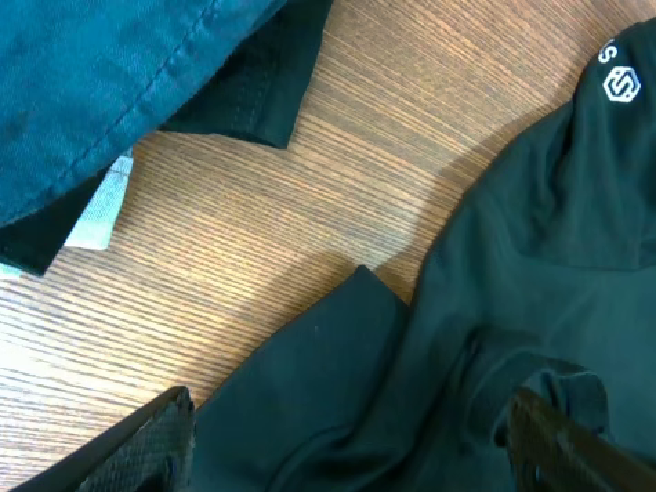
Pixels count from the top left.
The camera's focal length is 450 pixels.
Prompt: What forward distance along the tool axis separates the fingertips from the small white logo at pixel (622, 84)? A rough figure will do.
Response: 19 cm

Prompt: Tell me the horizontal and vertical moves to align the end effector with the royal blue garment at pixel (51, 78). A rough figure will do.
Response: 6 cm to the left, 6 cm up

Prompt: How should I move — left/right, up/down — so the gripper aims at the small white logo at pixel (622, 84)? A rough figure will do.
Response: 15 cm to the right, 5 cm up

Prompt: fingertips to the black fabric at pixel (572, 304), forward component along the gripper's axis only? A rough figure will do.
Response: 15 cm

Prompt: How far back from the lens is the royal blue garment at pixel (51, 78)? A rough figure will do.
Response: 9 cm

Prompt: how much left or right till im lined up with the black fabric at pixel (572, 304)
A rough figure will do.
Response: 13 cm to the right

